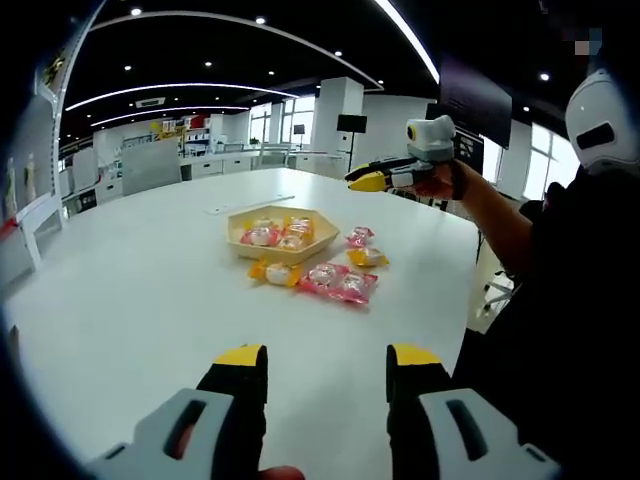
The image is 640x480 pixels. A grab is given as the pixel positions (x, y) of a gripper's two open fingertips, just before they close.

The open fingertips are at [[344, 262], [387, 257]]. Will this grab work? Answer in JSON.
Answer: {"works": true}

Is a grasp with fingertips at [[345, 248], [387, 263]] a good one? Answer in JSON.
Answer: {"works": false, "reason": "slips"}

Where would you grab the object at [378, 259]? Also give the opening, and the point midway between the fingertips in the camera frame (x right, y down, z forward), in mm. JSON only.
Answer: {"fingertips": [[339, 252], [381, 270]], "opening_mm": 80, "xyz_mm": [55, 29, 343]}

